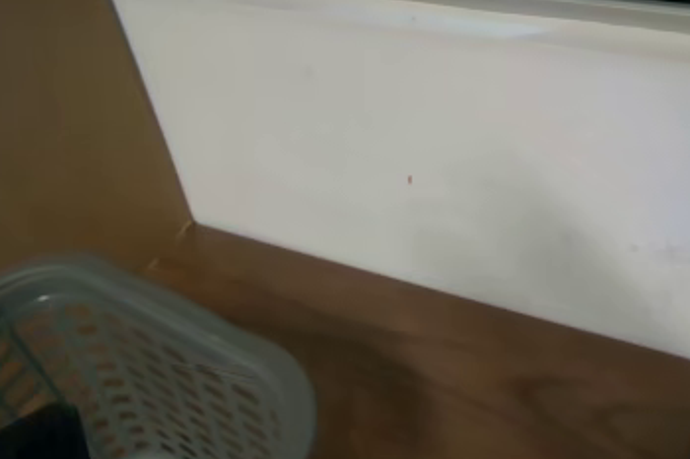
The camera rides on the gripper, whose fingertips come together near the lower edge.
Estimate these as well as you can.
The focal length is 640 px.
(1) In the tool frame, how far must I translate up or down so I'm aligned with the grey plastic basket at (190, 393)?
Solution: 0.277 m down.
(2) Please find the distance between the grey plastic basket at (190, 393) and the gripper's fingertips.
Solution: 0.450 m.
